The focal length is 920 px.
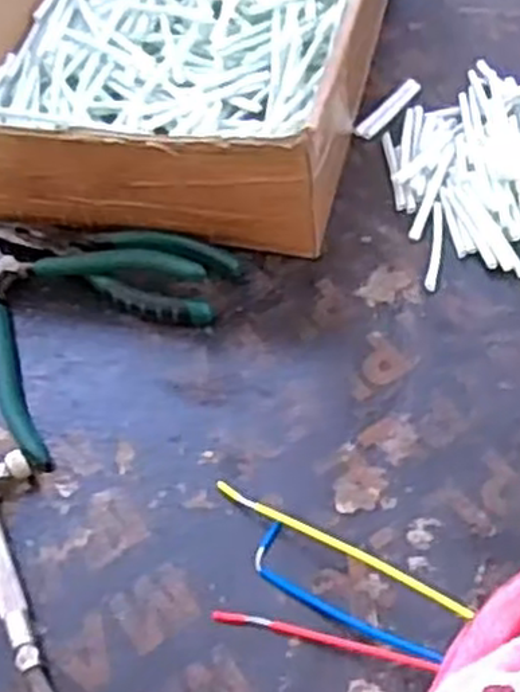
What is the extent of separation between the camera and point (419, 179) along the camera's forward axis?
0.541 meters

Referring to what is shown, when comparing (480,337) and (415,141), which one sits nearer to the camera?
(480,337)

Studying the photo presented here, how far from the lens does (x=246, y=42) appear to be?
0.595 meters

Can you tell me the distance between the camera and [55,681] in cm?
39.8

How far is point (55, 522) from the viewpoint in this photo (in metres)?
0.444

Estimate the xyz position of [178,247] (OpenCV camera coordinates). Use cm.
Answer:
(-4.5, -5.5, 52.0)

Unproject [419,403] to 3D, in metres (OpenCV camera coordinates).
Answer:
(0.081, 0.029, 0.457)

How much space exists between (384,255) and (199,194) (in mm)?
111

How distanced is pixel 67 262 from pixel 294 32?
209 millimetres

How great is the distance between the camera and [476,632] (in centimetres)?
34.9

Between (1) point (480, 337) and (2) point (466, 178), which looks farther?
(2) point (466, 178)

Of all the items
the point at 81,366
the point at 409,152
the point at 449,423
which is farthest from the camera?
the point at 409,152

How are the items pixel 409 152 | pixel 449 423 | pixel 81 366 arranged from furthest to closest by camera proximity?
pixel 409 152, pixel 81 366, pixel 449 423

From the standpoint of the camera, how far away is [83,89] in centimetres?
59.8

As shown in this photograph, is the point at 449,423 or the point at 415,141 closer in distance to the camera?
the point at 449,423

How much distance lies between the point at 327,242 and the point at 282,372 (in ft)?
0.298

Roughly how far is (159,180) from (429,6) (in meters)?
0.291

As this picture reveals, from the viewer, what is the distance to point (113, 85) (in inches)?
23.69

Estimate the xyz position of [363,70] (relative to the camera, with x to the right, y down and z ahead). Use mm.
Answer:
(70, -186, 608)

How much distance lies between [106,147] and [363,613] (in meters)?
0.259

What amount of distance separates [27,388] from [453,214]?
25.5 centimetres

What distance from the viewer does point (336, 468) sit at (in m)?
0.442

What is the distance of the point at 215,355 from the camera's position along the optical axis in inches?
19.42
